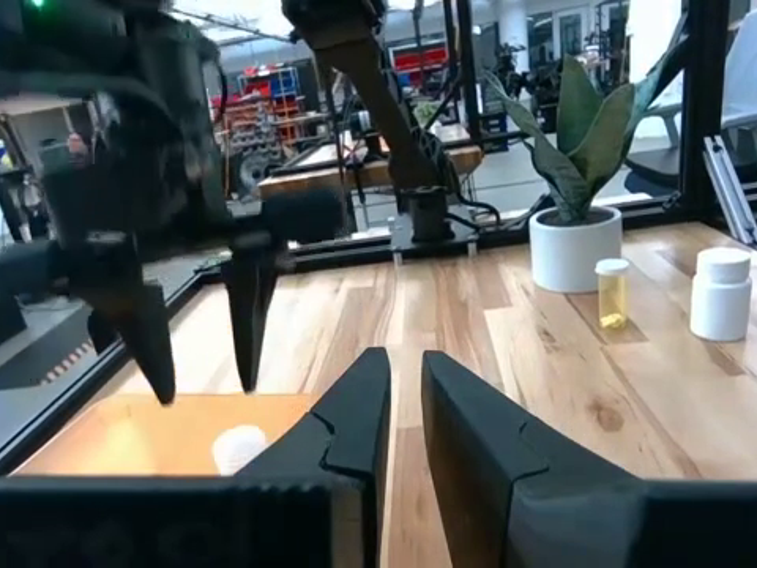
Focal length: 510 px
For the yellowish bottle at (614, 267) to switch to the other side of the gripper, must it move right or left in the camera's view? left
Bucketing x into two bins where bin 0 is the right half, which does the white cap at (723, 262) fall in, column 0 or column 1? column 0
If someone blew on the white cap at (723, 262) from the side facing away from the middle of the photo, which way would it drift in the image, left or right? left
